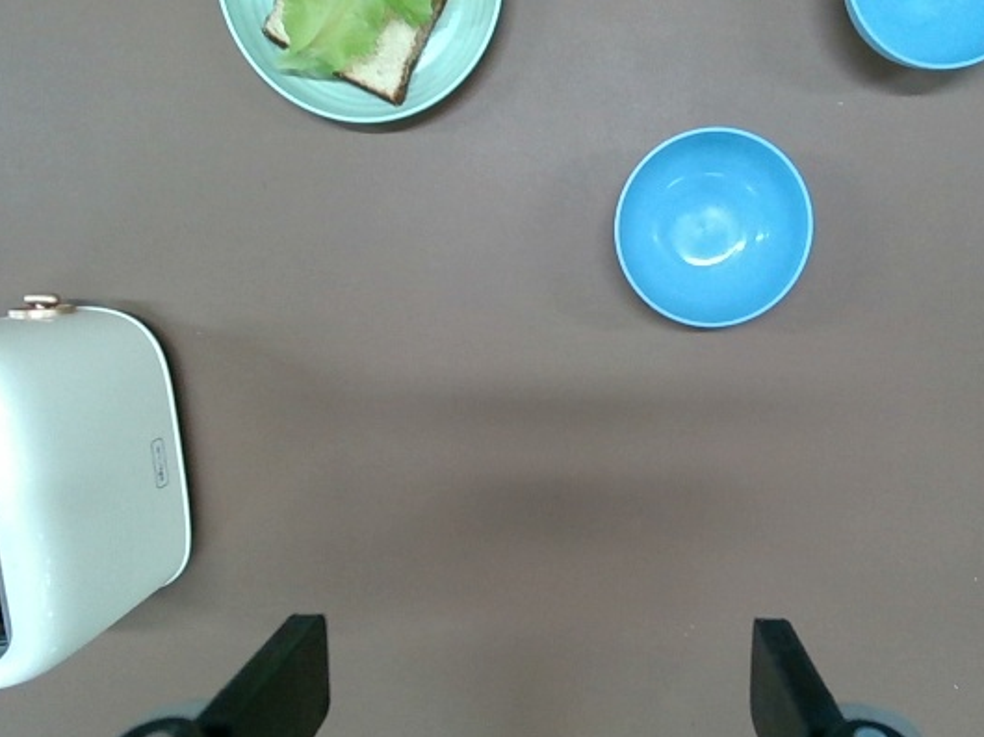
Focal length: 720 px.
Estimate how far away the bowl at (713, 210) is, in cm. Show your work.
True span ~ 13.7 cm
Opposite edges: (713, 127), (713, 327)
Span in pixels = 327 - 127 = 200 px
Distance from the camera = focal length * true span / span in pixels = 720 * 13.7 / 200 = 49.3 cm
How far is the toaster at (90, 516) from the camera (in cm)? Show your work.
True span ~ 23.3 cm
Opposite edges: (90, 307), (90, 641)
Span in pixels = 641 - 307 = 334 px
Distance from the camera = focal length * true span / span in pixels = 720 * 23.3 / 334 = 50.2 cm
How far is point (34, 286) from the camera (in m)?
0.553
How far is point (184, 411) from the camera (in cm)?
56.9
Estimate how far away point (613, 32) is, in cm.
51.3
